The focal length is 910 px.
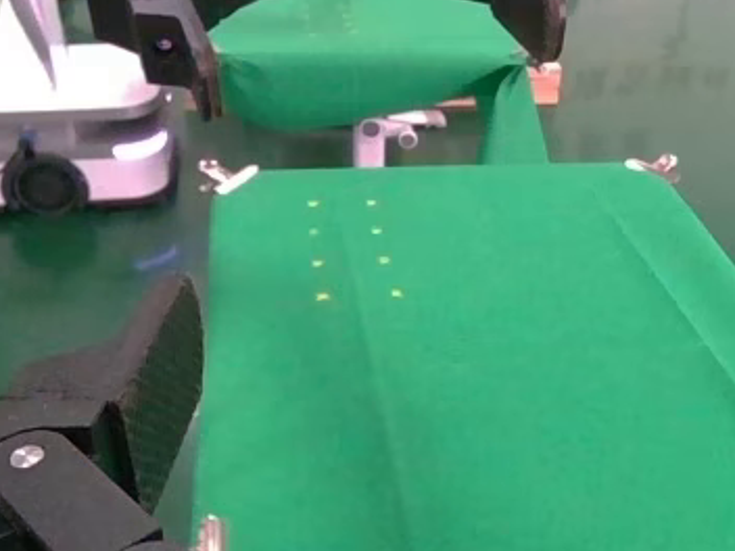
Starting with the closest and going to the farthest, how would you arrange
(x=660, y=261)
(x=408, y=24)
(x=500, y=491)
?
(x=500, y=491) < (x=660, y=261) < (x=408, y=24)

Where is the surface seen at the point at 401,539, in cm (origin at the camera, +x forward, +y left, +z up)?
(66.5, -2.6, -19.1)

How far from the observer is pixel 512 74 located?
143.9cm

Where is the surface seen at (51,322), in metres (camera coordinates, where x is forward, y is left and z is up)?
(1.701, 0.571, -0.084)

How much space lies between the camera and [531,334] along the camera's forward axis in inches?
33.68

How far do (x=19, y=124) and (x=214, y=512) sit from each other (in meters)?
1.412

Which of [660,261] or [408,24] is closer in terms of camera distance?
[660,261]

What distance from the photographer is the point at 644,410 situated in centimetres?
76.8

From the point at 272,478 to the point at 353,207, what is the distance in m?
0.416

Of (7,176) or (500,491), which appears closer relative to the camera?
(500,491)

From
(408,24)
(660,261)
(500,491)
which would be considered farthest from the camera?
(408,24)

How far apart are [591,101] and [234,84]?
1455mm

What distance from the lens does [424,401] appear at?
782 mm

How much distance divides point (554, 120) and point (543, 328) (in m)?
1.738

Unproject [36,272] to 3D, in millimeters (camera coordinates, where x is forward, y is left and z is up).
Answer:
(1828, 643, 7)

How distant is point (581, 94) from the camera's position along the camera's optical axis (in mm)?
2620

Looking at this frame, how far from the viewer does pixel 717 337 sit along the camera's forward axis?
848mm

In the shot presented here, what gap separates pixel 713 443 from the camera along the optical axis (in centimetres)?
73.2

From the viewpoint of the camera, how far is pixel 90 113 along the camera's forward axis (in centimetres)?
189.6

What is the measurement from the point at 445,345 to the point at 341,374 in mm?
104

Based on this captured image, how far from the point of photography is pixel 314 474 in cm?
71.7

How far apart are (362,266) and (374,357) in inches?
5.91

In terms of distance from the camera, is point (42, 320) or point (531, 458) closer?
point (531, 458)
